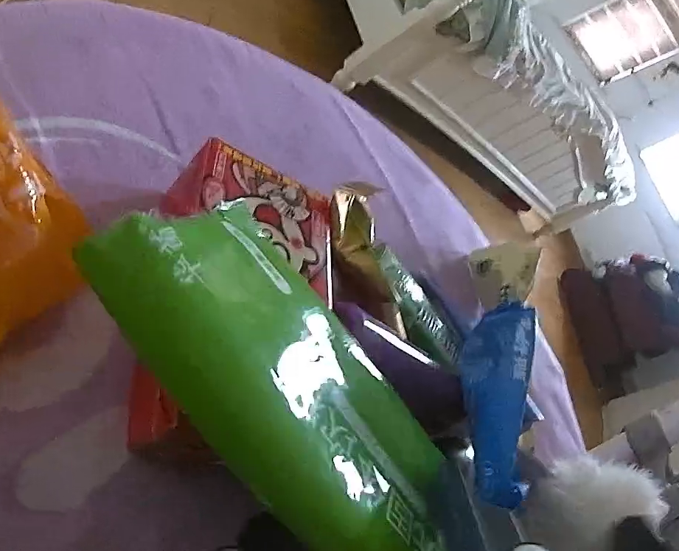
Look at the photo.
Kindly provide the distance between the blue wrapper near (498, 387) and the glossy green plastic snack packet near (281, 401). A rough figure will do.
8 cm
How far back is point (160, 200) relative to point (113, 547), as seen by the camera? A rough figure will do.
5 cm
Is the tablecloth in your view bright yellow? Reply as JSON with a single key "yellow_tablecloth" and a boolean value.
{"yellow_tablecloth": false}
Could you estimate how far the blue wrapper near (498, 387) is from the camera? A rough figure will do.
13 cm
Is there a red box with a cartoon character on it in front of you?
Yes, there is.
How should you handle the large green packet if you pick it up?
Grip it gently but securely, since its plastic is glossy and may be slippery or easily crushed.
